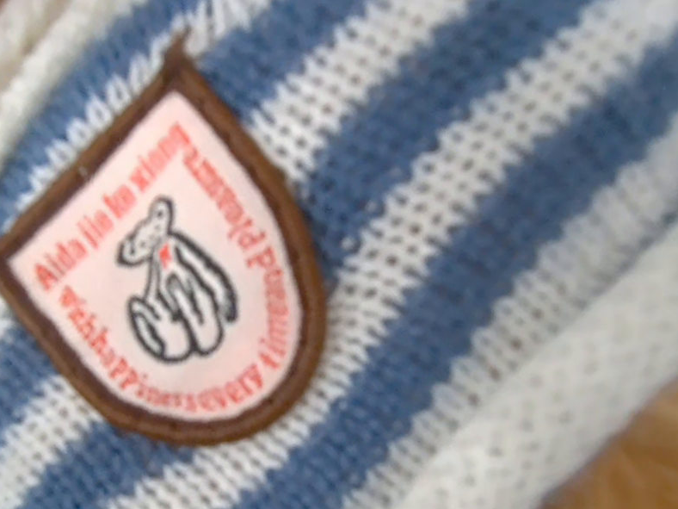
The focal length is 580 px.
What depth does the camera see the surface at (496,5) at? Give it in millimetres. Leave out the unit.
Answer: 68
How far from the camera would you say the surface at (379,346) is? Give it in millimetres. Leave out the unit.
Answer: 61
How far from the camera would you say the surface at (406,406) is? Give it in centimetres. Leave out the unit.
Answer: 6
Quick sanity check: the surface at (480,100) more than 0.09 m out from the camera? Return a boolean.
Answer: false
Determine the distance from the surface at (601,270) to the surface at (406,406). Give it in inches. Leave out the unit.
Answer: 1
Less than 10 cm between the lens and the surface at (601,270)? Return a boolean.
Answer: true
